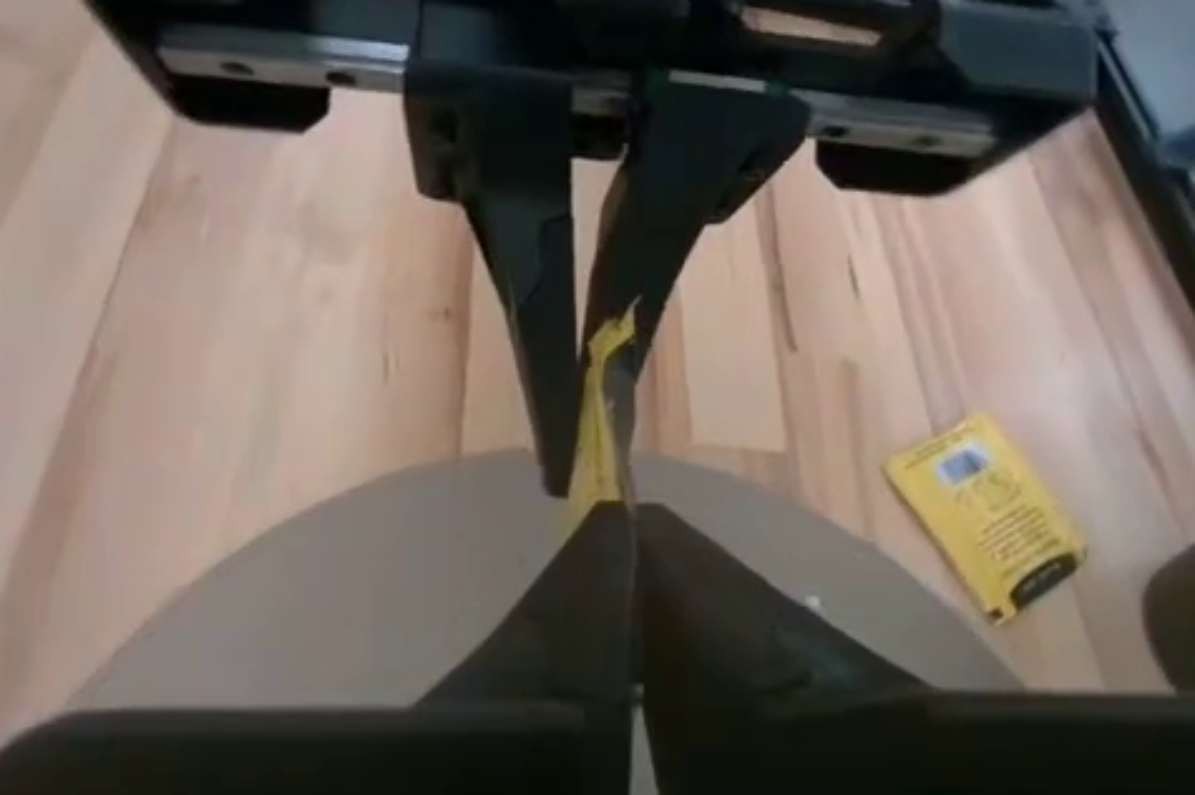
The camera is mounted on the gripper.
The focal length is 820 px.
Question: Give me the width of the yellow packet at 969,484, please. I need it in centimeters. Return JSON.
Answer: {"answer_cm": 7.2}

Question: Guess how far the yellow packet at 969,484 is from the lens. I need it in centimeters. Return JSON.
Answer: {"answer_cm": 34.1}

